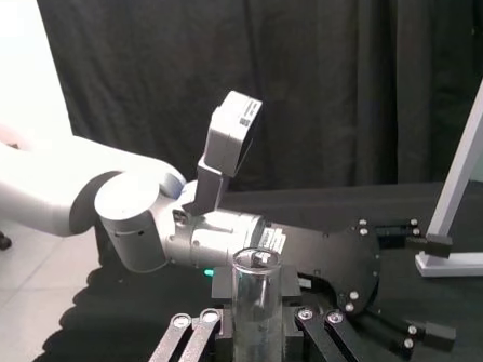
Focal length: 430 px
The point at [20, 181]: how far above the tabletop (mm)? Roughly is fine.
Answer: 172 millimeters.
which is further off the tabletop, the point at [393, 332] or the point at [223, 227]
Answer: The point at [223, 227].
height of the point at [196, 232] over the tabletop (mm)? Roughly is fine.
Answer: 139 millimeters.
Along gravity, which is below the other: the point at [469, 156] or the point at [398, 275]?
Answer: The point at [398, 275].
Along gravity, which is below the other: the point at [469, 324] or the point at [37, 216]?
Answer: The point at [469, 324].
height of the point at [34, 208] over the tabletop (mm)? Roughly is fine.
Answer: 149 millimeters.
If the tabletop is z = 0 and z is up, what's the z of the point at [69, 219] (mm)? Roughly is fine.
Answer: 139 millimeters.
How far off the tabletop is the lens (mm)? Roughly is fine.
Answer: 326 millimeters.
